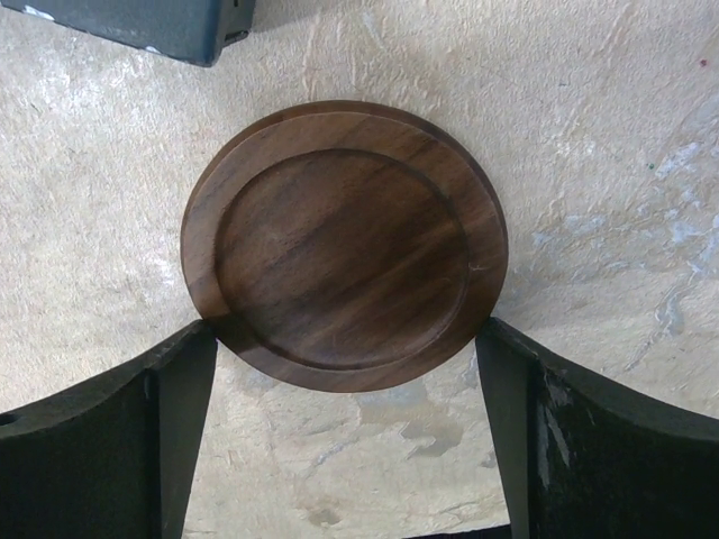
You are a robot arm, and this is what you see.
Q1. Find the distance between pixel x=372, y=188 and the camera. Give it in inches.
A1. Approximately 4.9 inches.

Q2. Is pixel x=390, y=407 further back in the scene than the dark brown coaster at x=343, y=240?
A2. yep

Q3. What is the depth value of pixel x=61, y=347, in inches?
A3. That's 6.2 inches.

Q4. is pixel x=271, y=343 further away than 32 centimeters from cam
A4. nope

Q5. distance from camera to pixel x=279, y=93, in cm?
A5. It's 11.8 centimeters away.

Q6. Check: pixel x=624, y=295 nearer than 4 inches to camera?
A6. nope

